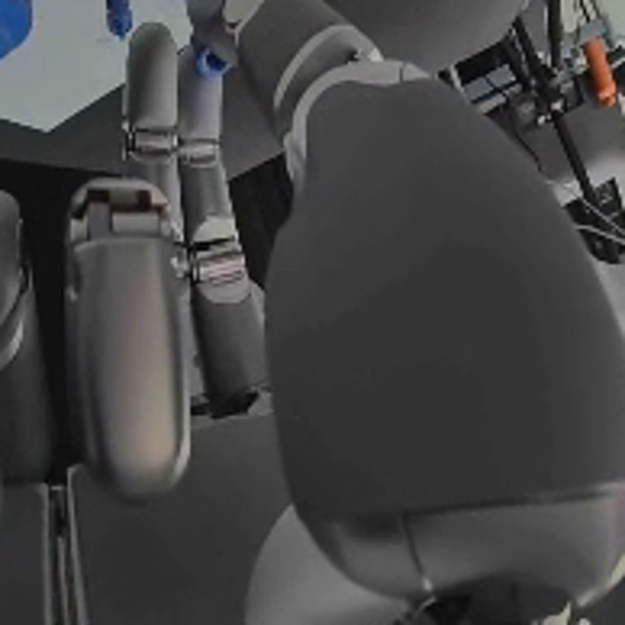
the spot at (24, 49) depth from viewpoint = 7.9 inches.
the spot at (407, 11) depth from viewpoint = 15.4 inches.
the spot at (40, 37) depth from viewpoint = 7.7 inches.
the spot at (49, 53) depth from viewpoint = 8.4 inches.
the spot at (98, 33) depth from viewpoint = 8.7 inches.
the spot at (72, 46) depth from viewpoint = 8.6 inches.
